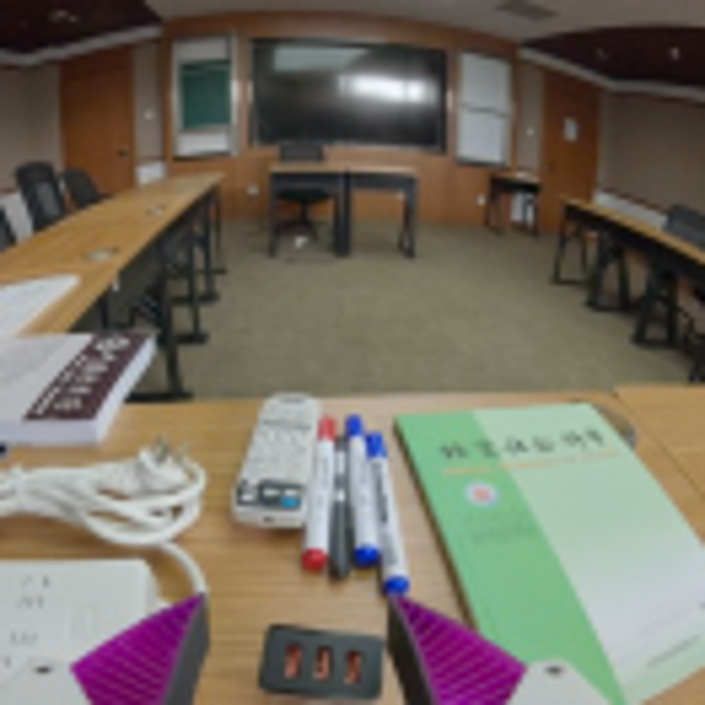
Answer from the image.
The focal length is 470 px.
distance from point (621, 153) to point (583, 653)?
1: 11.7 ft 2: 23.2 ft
2: 23.2 ft
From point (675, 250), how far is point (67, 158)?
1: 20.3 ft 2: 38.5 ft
1: 20.3 ft
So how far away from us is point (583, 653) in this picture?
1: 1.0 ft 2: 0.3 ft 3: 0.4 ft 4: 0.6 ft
4: 0.6 ft
